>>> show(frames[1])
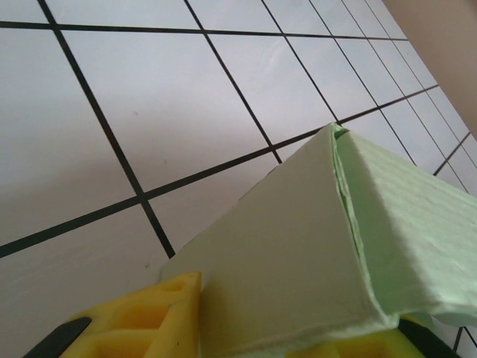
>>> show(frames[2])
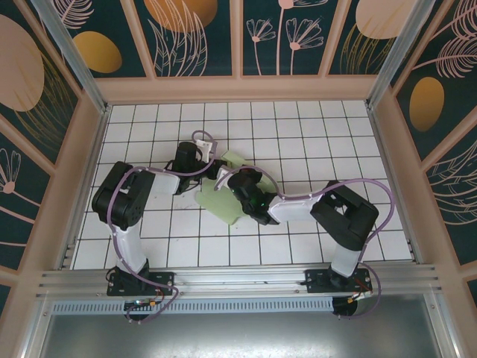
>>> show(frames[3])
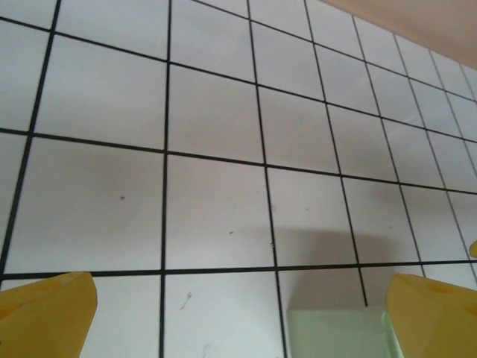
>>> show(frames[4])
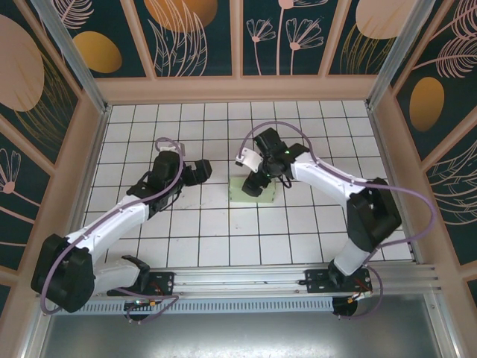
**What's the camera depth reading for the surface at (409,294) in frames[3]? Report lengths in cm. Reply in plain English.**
8.3 cm.

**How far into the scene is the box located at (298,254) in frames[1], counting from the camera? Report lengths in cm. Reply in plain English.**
The camera is 7.0 cm from the box located at (298,254) in frames[1].

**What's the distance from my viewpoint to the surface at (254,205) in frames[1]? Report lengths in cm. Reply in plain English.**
It's about 9.5 cm away.

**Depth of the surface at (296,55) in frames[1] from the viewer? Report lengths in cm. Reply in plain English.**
Somewhere near 27.9 cm.

